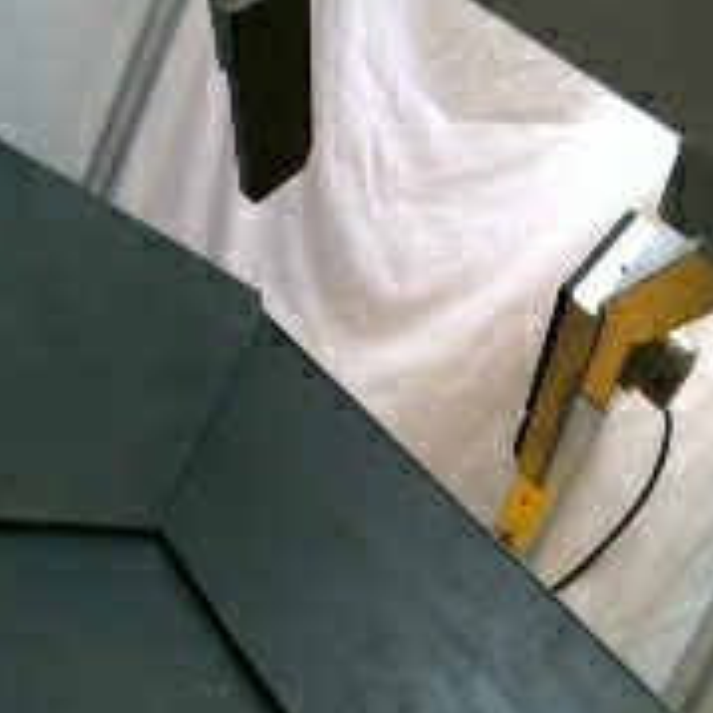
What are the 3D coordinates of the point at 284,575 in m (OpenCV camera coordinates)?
(-0.057, 0.131, 0.490)

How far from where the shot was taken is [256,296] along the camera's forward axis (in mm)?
672

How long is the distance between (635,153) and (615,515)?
0.890 feet

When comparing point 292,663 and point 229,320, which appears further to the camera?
point 229,320

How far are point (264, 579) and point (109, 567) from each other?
4.60 inches

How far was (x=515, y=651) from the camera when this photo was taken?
0.46 meters

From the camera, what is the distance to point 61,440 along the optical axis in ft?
1.48

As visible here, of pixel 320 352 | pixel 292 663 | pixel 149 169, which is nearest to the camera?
pixel 292 663

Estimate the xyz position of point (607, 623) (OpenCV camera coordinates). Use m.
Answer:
(0.224, 0.179, 0.544)

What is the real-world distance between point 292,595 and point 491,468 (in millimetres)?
230

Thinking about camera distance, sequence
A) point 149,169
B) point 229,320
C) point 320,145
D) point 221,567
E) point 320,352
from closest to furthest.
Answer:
1. point 221,567
2. point 229,320
3. point 320,352
4. point 320,145
5. point 149,169

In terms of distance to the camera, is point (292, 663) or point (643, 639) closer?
point (292, 663)

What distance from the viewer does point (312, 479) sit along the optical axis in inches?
21.45

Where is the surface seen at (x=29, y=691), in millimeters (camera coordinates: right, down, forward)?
(-176, 136, 325)

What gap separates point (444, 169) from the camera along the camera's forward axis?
2.413 feet

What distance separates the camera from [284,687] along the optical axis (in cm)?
43.7

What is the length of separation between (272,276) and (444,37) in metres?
0.31

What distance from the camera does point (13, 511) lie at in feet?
1.36

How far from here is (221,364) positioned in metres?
0.61

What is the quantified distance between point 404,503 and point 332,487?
6.3 cm

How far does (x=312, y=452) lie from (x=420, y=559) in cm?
12.6

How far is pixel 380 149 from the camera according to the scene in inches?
30.34

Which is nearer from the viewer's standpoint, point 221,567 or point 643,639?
point 221,567
